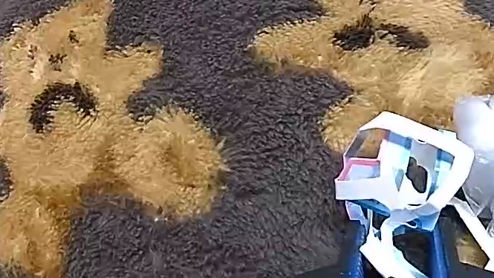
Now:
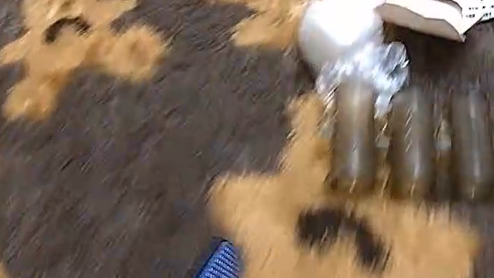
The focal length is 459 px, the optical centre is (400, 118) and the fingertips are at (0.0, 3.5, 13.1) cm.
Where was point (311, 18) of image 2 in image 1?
[484, 140]
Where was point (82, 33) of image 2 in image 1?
[85, 114]
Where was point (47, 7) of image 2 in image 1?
[32, 62]
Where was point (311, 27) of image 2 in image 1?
[492, 161]
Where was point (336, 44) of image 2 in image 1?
out of view
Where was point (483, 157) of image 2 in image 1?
out of view
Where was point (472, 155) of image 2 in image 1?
out of view
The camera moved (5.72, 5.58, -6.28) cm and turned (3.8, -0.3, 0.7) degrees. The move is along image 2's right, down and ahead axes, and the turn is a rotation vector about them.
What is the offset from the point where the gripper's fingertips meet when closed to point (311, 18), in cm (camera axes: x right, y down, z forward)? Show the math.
Same point in image 1: (484, 140)
Lens distortion: small
Corrected for the turn = (484, 140) rotated by (-3.8, 0.3, -0.7) degrees = (487, 170)
Shift in x = 487 - 311 = 176 px
Pixels from centre = 487 - 400 = 87 px
Depth = (focal length * move right - pixels from centre * move ahead) / shift = (459 * 5.72 - 87 * (-6.28)) / 176 = (2625.48 - (-546.36)) / 176 = 3171.84 / 176 = 18.0 cm
Right of the camera ~ -3.6 cm
Down from the camera ~ -4.1 cm
Offset = (right, down, depth) - fingertips = (-3.6, -4.1, 18.0) - (0.0, 3.5, 13.1) = (-3.6, -7.6, 4.9) cm
If I closed now, would that point be between the fingertips? no
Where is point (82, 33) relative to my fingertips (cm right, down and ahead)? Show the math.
Same point in image 1: (85, 114)
Lens distortion: too large to triangulate
Depth by eye ~ 20.2 cm
Right of the camera ~ -17.3 cm
Down from the camera ~ -4.6 cm
Offset = (right, down, depth) - fingertips = (-17.3, -4.6, 20.2) - (0.0, 3.5, 13.1) = (-17.3, -8.1, 7.1) cm
If I closed now, would that point be between the fingertips? no
